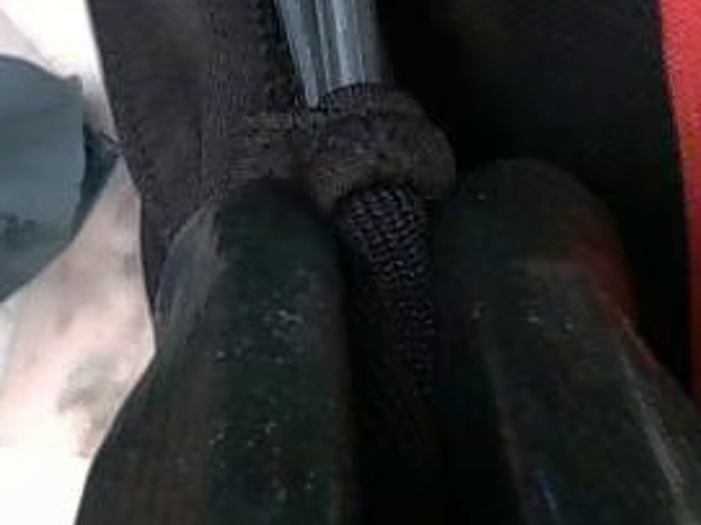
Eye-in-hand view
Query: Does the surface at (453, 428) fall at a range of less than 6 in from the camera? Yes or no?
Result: yes
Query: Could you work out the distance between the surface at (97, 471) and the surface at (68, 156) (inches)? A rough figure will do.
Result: 30
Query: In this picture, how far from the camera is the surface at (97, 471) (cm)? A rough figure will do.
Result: 7
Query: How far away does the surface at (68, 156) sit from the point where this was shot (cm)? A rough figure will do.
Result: 78
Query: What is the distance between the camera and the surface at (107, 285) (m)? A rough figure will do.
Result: 0.92
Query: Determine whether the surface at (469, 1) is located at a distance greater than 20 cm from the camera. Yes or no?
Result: no
